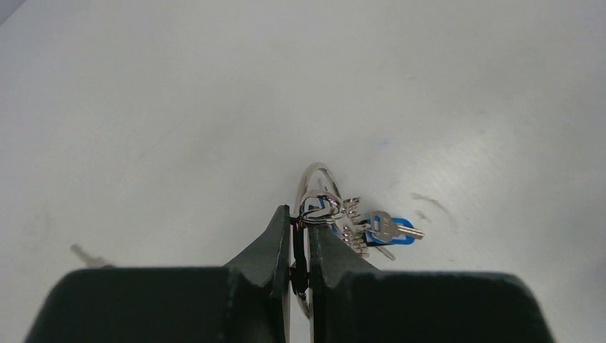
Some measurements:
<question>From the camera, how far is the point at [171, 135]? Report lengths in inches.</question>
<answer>Roughly 12.4 in from the viewpoint.</answer>
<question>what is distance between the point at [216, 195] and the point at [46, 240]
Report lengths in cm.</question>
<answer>Just about 21.1 cm.</answer>
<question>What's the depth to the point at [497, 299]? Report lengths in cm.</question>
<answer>I'd estimate 3.2 cm.</answer>
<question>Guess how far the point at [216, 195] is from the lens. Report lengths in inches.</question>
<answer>The camera is 11.7 in from the point at [216, 195].</answer>
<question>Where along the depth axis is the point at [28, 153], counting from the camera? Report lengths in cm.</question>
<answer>Looks like 35.4 cm.</answer>
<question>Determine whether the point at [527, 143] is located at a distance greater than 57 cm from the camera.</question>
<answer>nope</answer>
